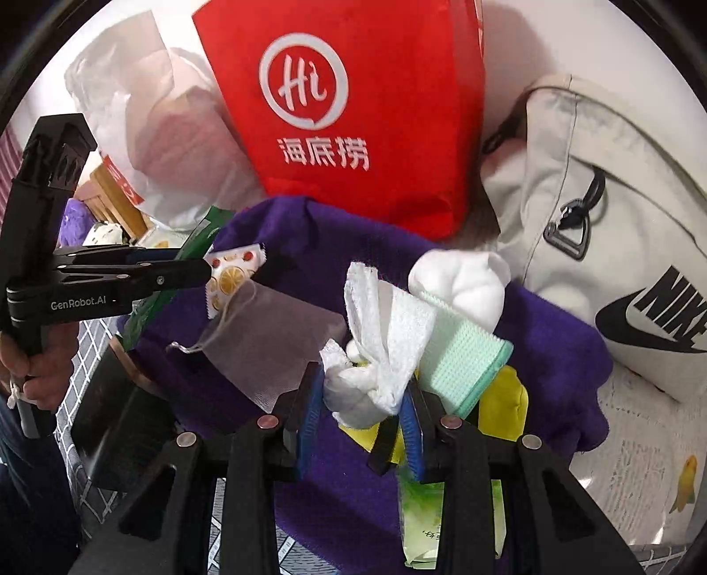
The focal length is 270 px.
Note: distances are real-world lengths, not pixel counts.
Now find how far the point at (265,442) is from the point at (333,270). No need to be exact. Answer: 19 cm
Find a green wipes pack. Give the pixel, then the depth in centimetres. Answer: (424,527), 9 cm
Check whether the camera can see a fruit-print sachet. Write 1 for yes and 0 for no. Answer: 1
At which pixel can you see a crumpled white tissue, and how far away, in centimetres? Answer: (380,350), 12 cm
